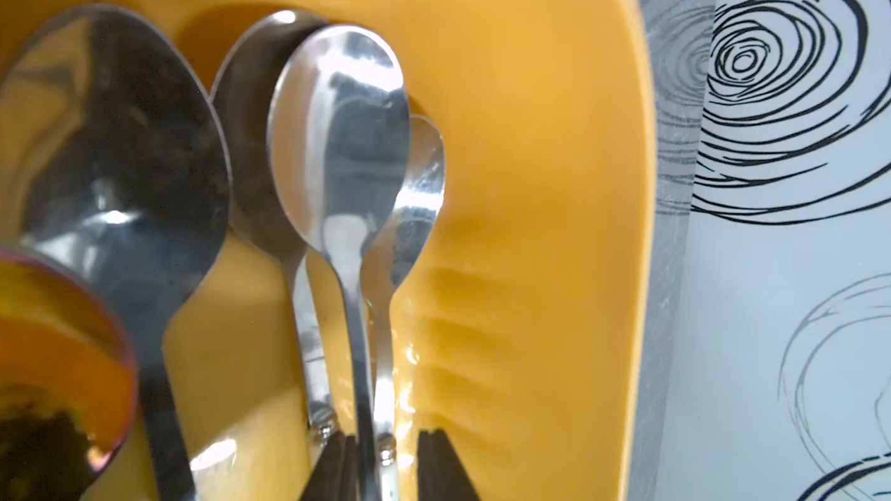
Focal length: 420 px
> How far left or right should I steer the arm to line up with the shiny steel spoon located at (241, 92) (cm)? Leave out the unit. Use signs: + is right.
-2.6
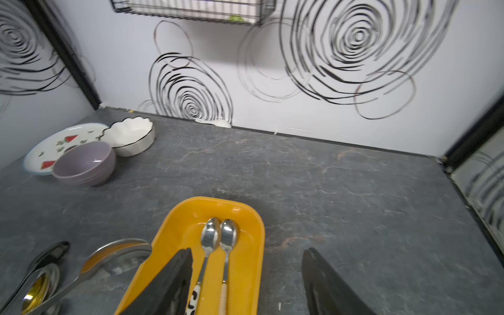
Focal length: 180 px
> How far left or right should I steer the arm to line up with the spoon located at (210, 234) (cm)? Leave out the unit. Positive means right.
-6.6
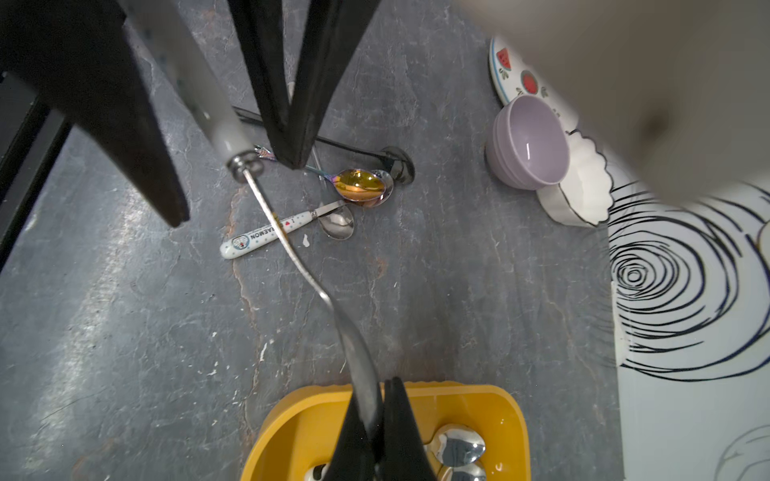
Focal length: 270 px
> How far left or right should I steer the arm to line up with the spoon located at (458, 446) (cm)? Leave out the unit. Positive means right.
+8.0
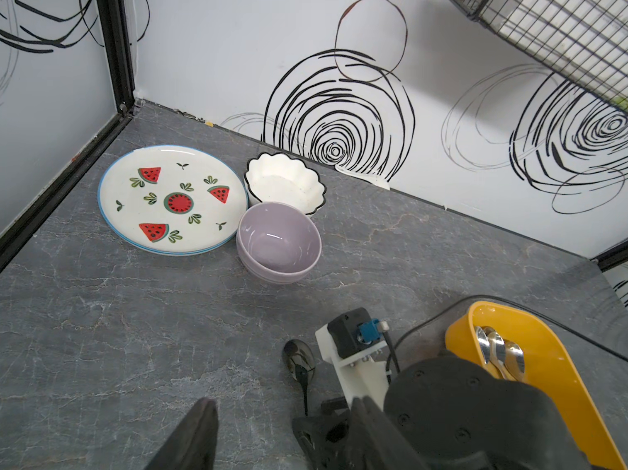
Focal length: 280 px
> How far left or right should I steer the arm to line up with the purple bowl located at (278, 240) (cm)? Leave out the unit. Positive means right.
-0.6
